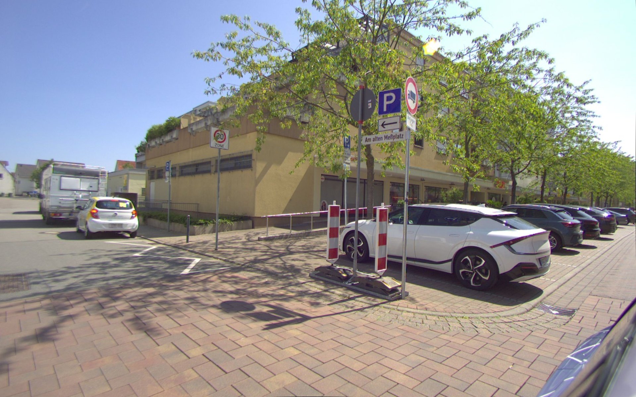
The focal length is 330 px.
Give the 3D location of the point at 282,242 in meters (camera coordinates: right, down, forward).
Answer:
(-1.07, 1.58, 11.19)

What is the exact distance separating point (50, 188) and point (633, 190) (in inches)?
2921

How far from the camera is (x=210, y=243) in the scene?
10.7 meters

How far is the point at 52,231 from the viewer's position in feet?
44.7

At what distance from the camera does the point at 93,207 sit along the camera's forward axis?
1155 centimetres

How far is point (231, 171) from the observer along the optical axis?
53.7 feet

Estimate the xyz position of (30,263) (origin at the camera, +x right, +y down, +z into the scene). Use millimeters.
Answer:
(-6307, 1470, 7332)

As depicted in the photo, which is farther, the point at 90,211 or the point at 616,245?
the point at 616,245

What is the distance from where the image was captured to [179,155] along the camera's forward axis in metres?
21.8

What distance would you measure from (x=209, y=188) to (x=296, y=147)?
18.5ft

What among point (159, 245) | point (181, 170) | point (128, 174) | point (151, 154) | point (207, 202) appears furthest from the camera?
point (128, 174)

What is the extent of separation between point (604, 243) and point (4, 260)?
20.5 metres

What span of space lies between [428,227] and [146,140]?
25142 mm

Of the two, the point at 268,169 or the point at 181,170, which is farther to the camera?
the point at 181,170

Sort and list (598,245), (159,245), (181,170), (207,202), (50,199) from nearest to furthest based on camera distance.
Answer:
(159,245), (598,245), (50,199), (207,202), (181,170)

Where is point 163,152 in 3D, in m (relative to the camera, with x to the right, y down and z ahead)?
(-10.96, -2.97, 23.96)

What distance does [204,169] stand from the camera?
18735mm

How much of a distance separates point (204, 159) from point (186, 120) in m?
5.14

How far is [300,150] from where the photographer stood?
16490 mm

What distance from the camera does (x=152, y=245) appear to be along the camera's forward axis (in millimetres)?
10751

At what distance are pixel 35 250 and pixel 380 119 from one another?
971 centimetres

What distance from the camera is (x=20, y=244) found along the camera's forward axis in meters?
9.90

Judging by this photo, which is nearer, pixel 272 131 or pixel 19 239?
pixel 19 239
